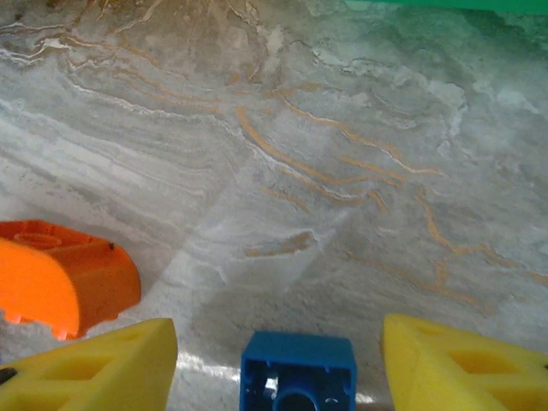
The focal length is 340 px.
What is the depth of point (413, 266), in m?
0.109
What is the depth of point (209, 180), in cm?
11.8
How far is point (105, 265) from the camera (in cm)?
10.8
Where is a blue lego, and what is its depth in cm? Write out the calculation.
Position in the image: (298, 372)
Endpoints: (240, 370), (356, 370)
Size in pixels = 356 - 240 = 116 px
Actual size ~ 3.2 cm
Depth = focal length * actual size / size in pixels = 340 * 3.2 / 116 = 9.4 cm
